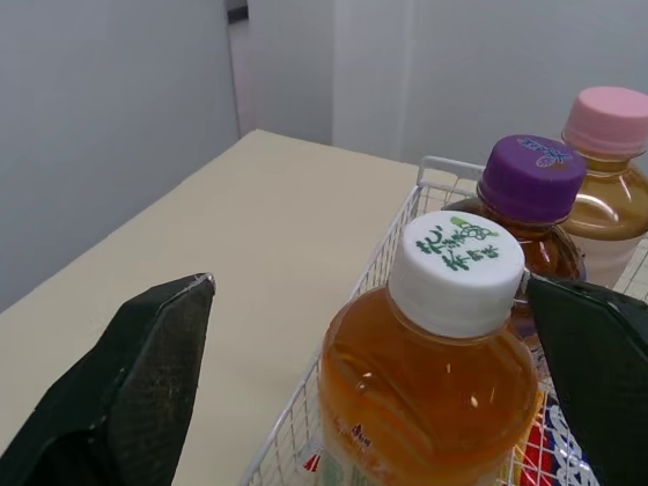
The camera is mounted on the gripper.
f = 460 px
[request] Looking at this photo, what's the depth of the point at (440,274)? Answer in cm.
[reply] Around 9.9 centimetres
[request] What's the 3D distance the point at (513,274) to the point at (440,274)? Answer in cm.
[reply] Around 1.6 centimetres
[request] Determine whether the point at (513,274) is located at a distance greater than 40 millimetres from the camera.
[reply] Yes
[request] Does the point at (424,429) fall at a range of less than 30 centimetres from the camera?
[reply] Yes
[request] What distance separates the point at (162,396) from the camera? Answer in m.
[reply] Around 0.070 metres
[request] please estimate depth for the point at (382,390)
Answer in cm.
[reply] Around 11.5 centimetres
